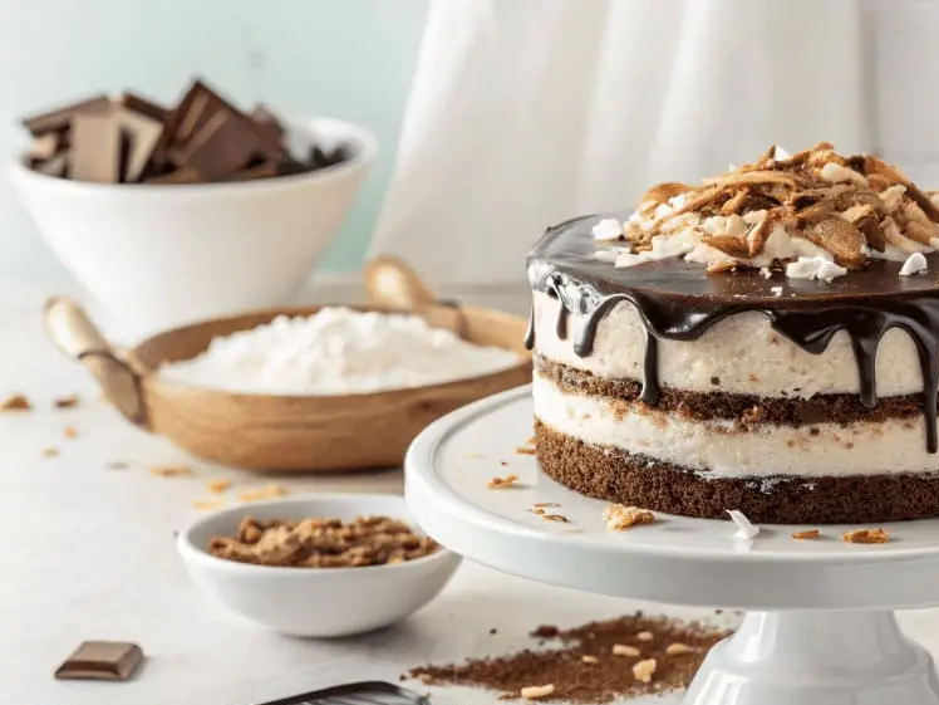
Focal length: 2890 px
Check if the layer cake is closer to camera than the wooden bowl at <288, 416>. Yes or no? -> Yes.
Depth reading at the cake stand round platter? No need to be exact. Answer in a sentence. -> The cake stand round platter appears at a camera distance of 917 mm.
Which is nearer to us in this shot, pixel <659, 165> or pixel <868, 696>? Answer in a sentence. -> Between pixel <659, 165> and pixel <868, 696>, the one more in the foreground is pixel <868, 696>.
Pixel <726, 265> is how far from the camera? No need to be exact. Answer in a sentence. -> Pixel <726, 265> lies at roughly 974 mm from the camera.
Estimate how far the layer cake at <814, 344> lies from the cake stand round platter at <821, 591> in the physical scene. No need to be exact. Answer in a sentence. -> In the real scene, the cake stand round platter at <821, 591> and the layer cake at <814, 344> are separated by 80 mm, point to point.
